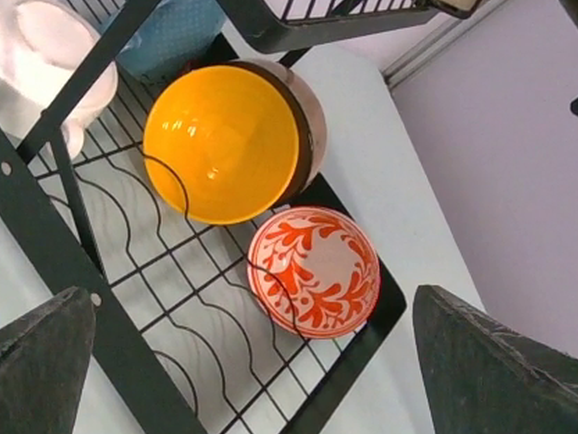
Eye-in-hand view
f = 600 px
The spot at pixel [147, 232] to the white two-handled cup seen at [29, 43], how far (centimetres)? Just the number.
15.4

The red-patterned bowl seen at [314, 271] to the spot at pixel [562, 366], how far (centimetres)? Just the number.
43.9

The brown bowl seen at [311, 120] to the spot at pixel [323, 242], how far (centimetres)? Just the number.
11.2

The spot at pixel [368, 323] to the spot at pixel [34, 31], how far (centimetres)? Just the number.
37.7

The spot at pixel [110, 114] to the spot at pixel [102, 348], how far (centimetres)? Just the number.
20.6

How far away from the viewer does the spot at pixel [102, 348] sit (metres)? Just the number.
0.355

